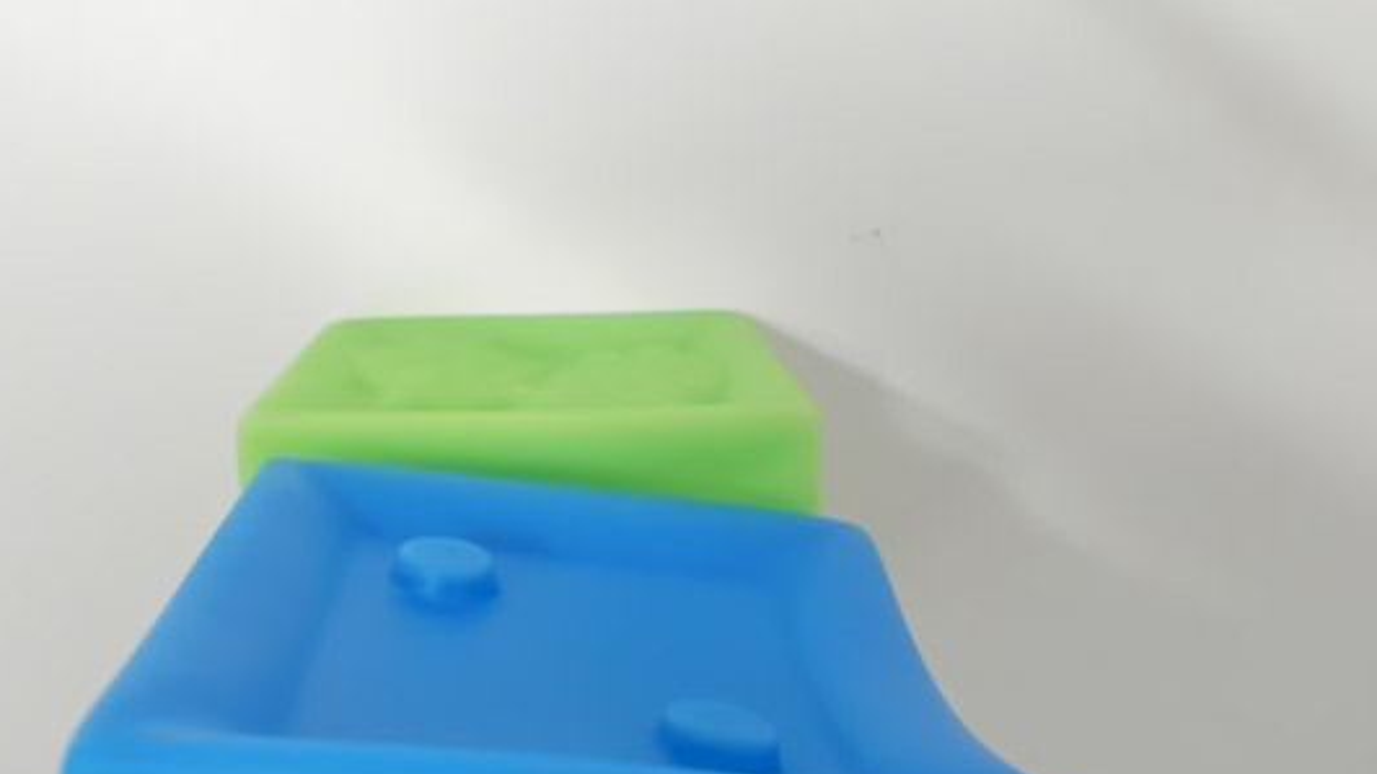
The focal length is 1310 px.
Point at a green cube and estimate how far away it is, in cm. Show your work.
Location: (619, 402)
Opposite edges: (272, 384), (815, 414)
Apparent size = √((815 - 272)² + (414 - 384)²) = 544 px
Real size ≈ 5.4 cm
Depth = focal length · real size / apparent size = 1310 · 5.4 / 544 = 13.0 cm
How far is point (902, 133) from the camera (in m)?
0.161
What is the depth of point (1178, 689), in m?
0.181
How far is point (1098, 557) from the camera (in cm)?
17.6
